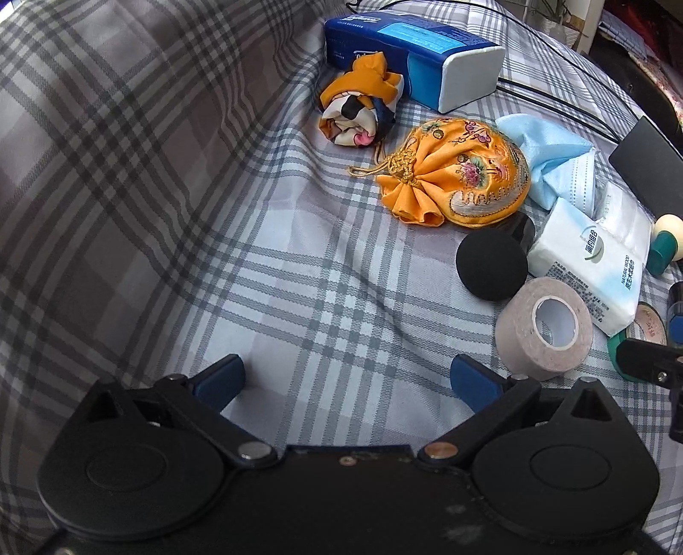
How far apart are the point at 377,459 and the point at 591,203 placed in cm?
19.1

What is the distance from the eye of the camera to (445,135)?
158mm

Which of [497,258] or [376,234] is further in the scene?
[376,234]

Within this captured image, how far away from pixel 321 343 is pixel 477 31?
481 mm

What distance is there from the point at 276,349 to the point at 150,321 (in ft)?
0.234

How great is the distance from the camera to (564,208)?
151 millimetres

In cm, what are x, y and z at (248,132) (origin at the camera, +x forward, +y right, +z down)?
(19.9, -7.1, -10.4)

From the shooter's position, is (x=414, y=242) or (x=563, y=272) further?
(x=414, y=242)

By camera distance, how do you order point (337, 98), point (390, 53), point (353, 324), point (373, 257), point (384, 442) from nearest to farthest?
point (384, 442)
point (353, 324)
point (373, 257)
point (337, 98)
point (390, 53)

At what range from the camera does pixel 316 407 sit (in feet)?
0.442

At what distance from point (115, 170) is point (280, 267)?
0.100m

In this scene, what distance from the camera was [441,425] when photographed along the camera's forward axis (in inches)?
5.06

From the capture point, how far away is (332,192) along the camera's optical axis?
0.193 metres

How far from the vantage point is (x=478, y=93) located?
238 millimetres

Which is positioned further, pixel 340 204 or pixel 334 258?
pixel 340 204

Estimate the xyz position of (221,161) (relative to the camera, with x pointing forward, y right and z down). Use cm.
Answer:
(18.2, -8.2, -7.7)

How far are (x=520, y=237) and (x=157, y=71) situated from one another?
0.207 metres

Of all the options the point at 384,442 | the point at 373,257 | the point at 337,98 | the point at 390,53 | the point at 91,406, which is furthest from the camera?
the point at 390,53

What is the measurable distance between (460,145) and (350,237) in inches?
3.11

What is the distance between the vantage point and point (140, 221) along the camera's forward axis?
0.131 metres

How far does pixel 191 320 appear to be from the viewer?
0.156m

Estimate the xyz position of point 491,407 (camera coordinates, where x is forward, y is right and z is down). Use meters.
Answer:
(0.076, 0.038, 0.034)

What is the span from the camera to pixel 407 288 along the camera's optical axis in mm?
162
